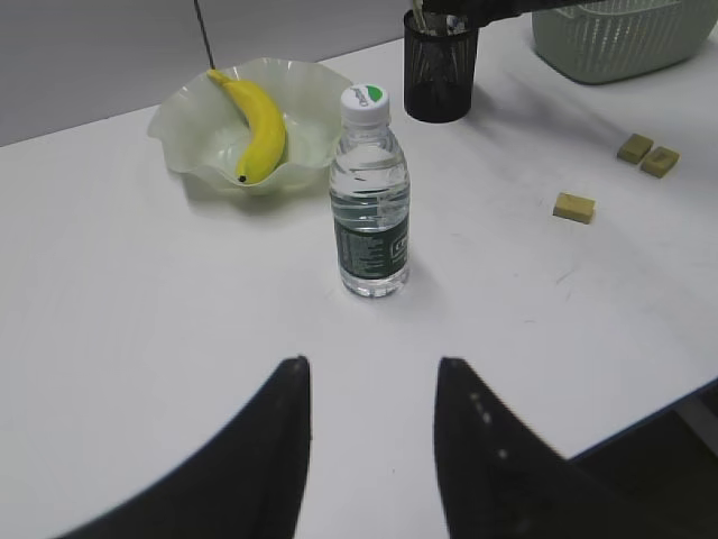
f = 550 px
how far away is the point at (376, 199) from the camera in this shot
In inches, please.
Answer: 14.9 inches.
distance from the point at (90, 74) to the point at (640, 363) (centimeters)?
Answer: 61.8 centimeters.
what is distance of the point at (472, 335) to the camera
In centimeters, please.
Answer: 42.3 centimeters.
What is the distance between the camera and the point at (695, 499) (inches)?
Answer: 40.0 inches.
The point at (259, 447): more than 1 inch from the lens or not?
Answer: Yep.
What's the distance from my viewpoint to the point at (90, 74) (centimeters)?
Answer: 62.6 centimeters.
